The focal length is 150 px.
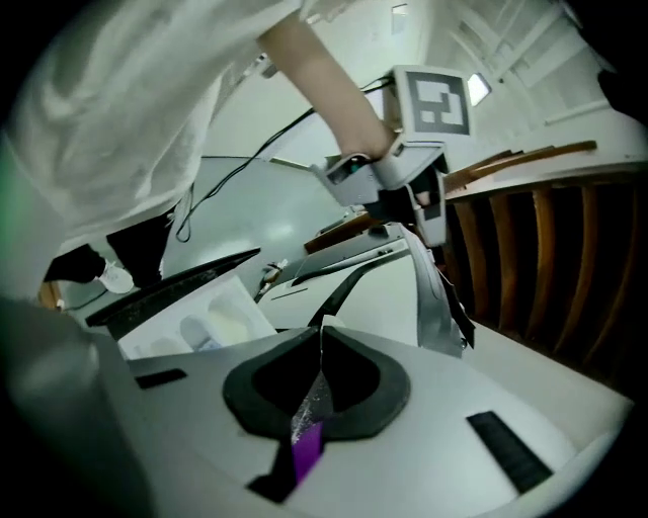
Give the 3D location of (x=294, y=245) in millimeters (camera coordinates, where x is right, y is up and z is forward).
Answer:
(-329, 91, 1695)

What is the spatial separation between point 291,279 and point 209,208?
0.926m

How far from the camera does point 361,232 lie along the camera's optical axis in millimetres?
1470

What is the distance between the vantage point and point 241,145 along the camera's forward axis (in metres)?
1.145

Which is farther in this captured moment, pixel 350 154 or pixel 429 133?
pixel 350 154

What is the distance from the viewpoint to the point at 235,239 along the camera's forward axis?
116.1 centimetres

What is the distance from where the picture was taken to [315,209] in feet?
7.574

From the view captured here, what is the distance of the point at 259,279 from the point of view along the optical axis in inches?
48.45

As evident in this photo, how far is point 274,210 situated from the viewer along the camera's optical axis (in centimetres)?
162.1

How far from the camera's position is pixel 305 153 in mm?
2007

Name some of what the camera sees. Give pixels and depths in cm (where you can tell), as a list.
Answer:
- scoop (306, 445)
- white detergent drawer (203, 322): 14.8 cm

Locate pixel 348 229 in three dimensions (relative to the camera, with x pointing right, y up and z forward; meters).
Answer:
(0.253, 0.243, 1.500)

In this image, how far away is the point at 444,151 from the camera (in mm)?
86

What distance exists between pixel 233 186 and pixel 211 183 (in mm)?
257

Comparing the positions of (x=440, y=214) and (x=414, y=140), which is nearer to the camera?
(x=414, y=140)

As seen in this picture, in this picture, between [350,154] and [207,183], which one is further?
[207,183]

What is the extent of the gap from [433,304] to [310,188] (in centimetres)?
241.6

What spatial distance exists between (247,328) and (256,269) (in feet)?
3.735
